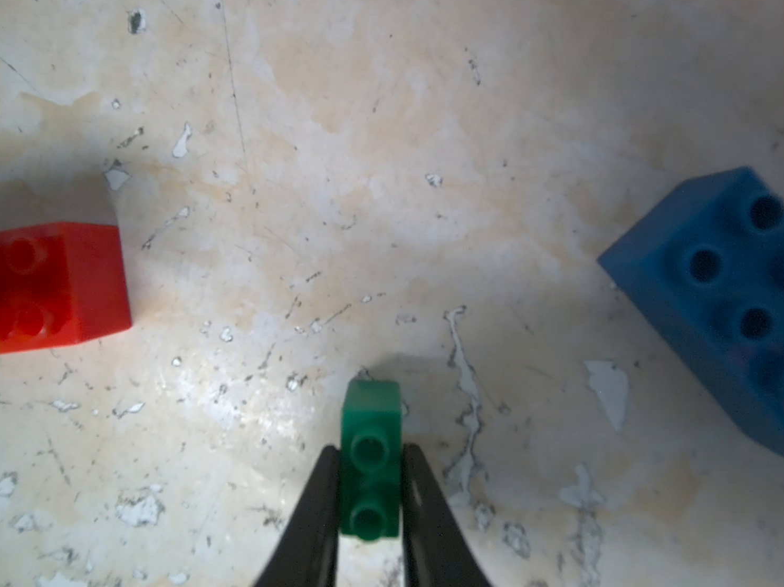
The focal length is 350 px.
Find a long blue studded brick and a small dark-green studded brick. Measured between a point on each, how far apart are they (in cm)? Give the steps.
Long blue studded brick: at (741, 305), depth: about 7.8 cm
Small dark-green studded brick: at (372, 420), depth: about 8.4 cm
Offset in the image plane: about 8.5 cm
Depth offset = 8.4 - 7.8 = 0.6 cm
Total distance = sqrt(offset in the image plane^2 + depth offset^2) = sqrt(8.5^2 + 0.6^2) = 8.5 cm
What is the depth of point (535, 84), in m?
0.101
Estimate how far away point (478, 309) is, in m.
0.104
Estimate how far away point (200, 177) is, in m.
0.110
